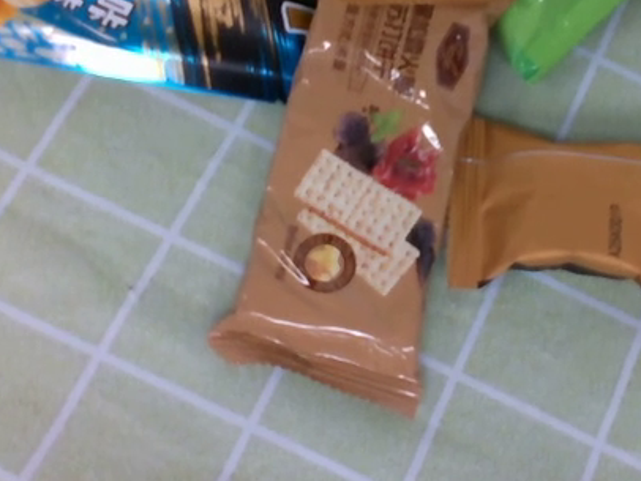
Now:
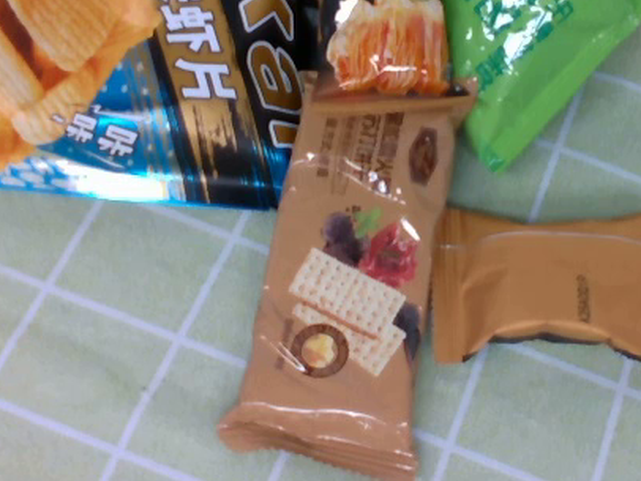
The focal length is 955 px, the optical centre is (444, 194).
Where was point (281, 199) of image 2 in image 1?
[291, 91]
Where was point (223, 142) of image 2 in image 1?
[229, 22]
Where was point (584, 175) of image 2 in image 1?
[624, 91]
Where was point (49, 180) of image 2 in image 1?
[33, 48]
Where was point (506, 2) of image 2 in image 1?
out of view
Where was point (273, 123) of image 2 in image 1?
[287, 5]
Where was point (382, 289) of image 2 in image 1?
[397, 201]
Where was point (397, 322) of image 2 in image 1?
[410, 239]
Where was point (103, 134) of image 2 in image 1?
[95, 2]
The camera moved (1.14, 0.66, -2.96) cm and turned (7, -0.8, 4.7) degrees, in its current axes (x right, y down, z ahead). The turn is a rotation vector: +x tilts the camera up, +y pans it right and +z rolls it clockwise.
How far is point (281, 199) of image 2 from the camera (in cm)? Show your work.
Same point in image 1: (291, 91)
Lens distortion: small
With the camera's turn undone = (291, 91) rotated by (-7, 0.8, -4.7) degrees = (302, 220)
Shift in x = 302 - 281 = 21 px
Pixels from centre = 302 - 444 = -142 px
Depth = (focal length * move right - pixels from centre * move ahead) / shift = (955 * 1.14 - (-142) * (-2.96)) / 21 = (1088.7 - 420.32) / 21 = 668.38 / 21 = 31.8 cm
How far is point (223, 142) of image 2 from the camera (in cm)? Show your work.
Same point in image 1: (229, 22)
Lens distortion: small
With the camera's turn undone = (229, 22) rotated by (-7, 0.8, -4.7) degrees = (237, 158)
Shift in y = 158 - 142 = 16 px
Pixels from centre = 158 - 194 = -36 px
Depth = (focal length * move down - pixels from centre * move ahead) / shift = (955 * 0.66 - (-36) * (-2.96)) / 16 = (630.3 - 106.56) / 16 = 523.74 / 16 = 32.7 cm
